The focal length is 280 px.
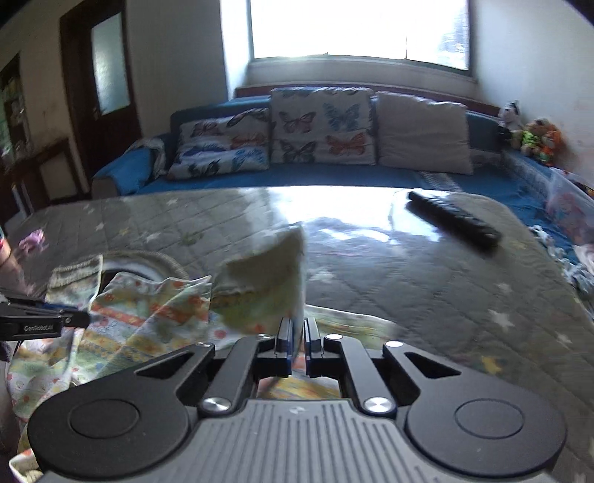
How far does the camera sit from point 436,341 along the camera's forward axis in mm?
211

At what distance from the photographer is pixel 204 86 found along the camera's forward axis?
1551mm

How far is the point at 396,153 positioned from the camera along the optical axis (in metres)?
1.453

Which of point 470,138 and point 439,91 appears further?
point 439,91

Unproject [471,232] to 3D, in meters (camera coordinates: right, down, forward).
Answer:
(0.243, -0.036, 0.330)

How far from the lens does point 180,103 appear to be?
161.8 cm

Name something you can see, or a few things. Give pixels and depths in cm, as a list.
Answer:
- black remote control (453, 219): 35.4 cm

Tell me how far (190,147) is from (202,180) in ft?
1.124

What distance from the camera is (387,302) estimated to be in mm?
252

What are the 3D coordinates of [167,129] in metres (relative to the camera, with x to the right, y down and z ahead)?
(-0.972, -0.952, 1.729)

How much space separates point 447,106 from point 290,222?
1563 mm

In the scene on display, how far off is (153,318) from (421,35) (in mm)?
2809

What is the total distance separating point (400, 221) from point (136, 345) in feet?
1.150

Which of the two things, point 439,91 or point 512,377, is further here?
point 439,91

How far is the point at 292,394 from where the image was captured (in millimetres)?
176

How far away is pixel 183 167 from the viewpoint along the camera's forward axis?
1.406 meters

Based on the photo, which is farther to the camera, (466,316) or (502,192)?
(502,192)

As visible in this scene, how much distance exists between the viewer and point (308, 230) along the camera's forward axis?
35.6 centimetres
